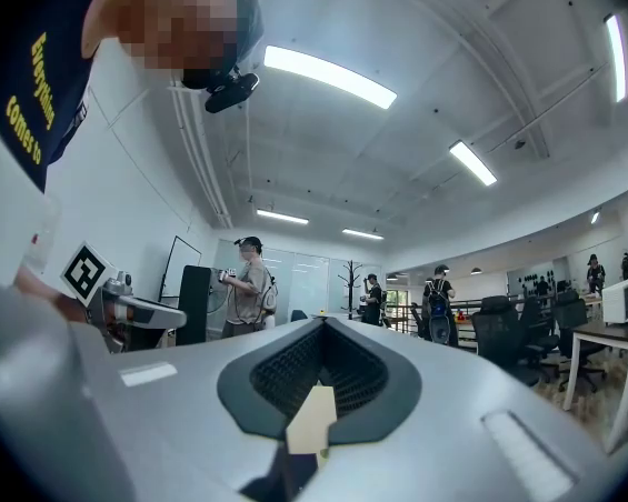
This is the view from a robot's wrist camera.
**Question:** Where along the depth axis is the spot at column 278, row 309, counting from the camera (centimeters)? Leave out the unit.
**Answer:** 439.2

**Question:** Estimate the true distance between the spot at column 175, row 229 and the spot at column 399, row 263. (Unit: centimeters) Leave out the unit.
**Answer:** 583.7

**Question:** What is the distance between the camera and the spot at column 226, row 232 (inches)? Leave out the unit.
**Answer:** 179.2

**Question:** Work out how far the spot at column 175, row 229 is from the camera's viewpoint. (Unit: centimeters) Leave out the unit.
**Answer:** 251.7

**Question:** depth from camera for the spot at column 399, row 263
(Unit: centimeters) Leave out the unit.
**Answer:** 505.1

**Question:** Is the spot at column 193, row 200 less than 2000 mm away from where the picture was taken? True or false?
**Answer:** False

